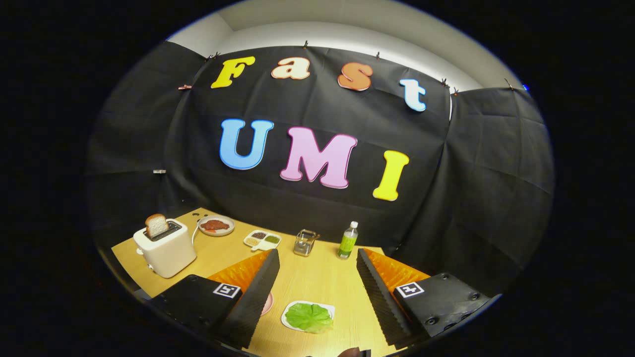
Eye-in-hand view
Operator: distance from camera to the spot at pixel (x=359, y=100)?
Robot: 0.781 m
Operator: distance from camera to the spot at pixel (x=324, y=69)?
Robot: 0.745 m
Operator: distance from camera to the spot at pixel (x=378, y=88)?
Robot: 0.766 m
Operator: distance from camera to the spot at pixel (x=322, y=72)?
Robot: 0.749 m
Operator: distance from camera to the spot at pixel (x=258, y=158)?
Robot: 0.832 m
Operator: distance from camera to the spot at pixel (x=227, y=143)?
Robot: 0.816 m
